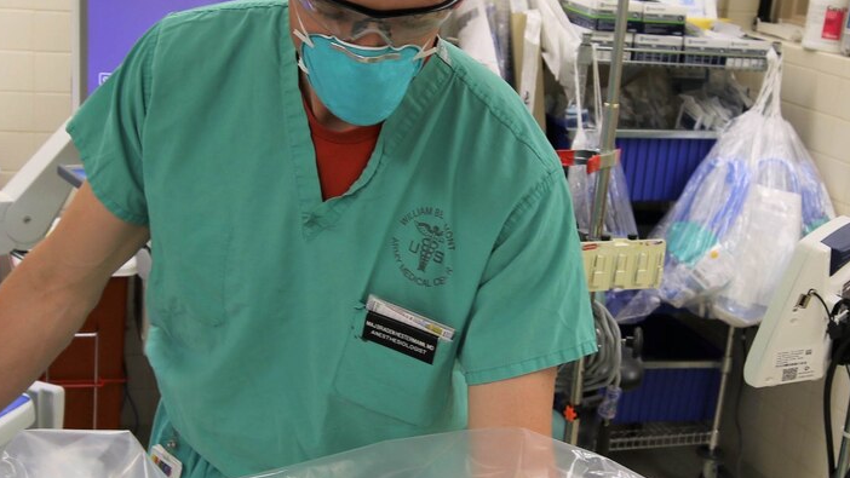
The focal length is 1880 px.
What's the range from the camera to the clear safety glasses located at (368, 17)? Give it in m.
1.731 m.
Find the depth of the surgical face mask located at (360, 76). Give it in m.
1.758 m.
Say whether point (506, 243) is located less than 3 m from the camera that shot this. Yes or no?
Yes.
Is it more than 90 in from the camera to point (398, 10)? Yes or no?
No.
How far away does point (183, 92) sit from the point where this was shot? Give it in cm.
194.6 cm.
